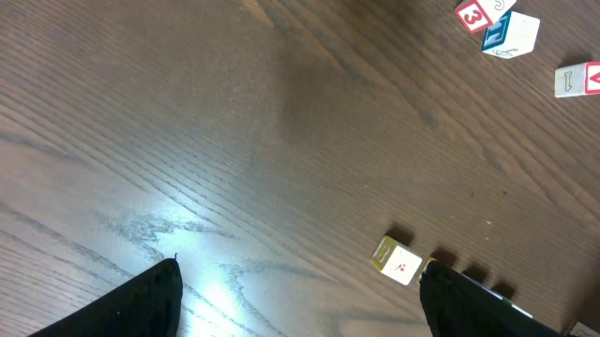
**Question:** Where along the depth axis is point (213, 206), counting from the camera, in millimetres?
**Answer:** 277 millimetres.

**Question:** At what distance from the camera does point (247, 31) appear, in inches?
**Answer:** 10.4 inches.

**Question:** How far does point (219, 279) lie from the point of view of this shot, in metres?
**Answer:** 0.286 metres.

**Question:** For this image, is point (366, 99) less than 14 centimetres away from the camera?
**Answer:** Nope.

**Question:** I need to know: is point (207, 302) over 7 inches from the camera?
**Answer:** Yep.

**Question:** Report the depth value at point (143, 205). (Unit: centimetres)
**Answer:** 26.8 centimetres.

